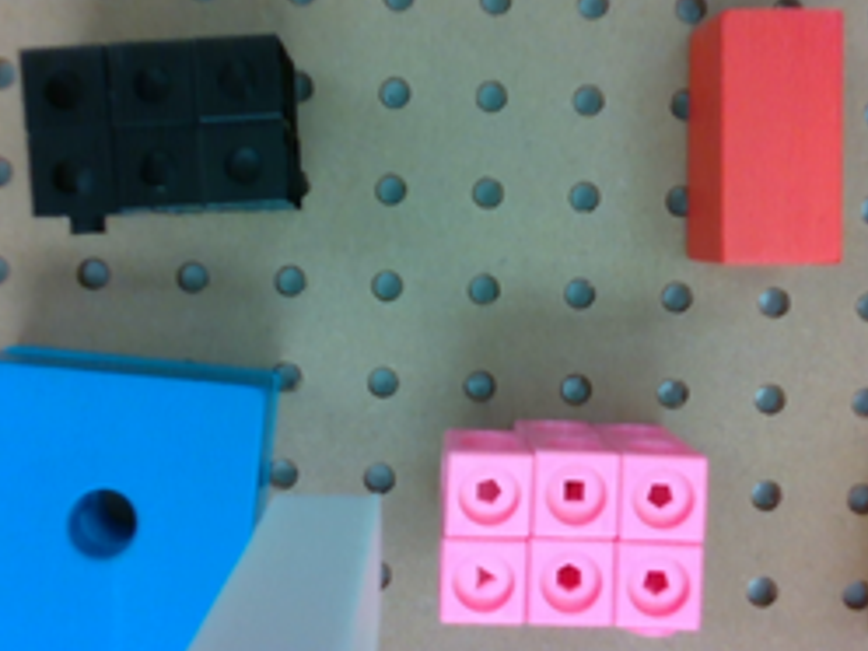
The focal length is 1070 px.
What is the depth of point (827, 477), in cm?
28.4
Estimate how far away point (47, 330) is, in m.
0.279
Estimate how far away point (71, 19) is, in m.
0.279
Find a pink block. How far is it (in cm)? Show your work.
Pixel: (484, 575)
Edges: (442, 582), (526, 582)
Apparent span = 526 − 442 = 84 px
Real span ≈ 1.9 cm
Depth = focal length × real span ÷ apparent span = 1070 × 1.9 ÷ 84 = 24.2 cm
